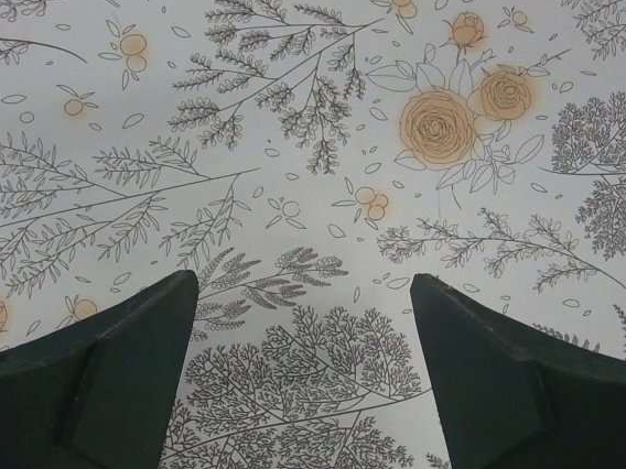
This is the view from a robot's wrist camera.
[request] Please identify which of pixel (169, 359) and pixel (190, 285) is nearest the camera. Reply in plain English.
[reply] In the depth comparison of pixel (169, 359) and pixel (190, 285), the closer one is pixel (169, 359).
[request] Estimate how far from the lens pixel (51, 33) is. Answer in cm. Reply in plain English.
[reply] Relative to the camera, pixel (51, 33) sits at a depth of 20.9 cm.
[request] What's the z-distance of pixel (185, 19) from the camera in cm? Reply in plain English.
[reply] The camera is separated from pixel (185, 19) by 21.4 cm.
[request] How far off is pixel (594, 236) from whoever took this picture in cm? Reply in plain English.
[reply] From where the picture was taken, pixel (594, 236) is about 21.8 cm away.
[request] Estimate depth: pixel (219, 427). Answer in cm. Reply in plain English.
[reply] In camera coordinates, pixel (219, 427) has a depth of 19.7 cm.
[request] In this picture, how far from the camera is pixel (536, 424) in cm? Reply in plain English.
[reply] The camera sees pixel (536, 424) at a depth of 7.1 cm.
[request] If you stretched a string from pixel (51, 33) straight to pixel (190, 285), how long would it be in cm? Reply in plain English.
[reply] distance from pixel (51, 33) to pixel (190, 285) is roughly 16.0 cm
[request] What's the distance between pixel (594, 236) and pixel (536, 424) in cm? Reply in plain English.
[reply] In the real scene, pixel (594, 236) and pixel (536, 424) are separated by 18.4 cm, point to point.
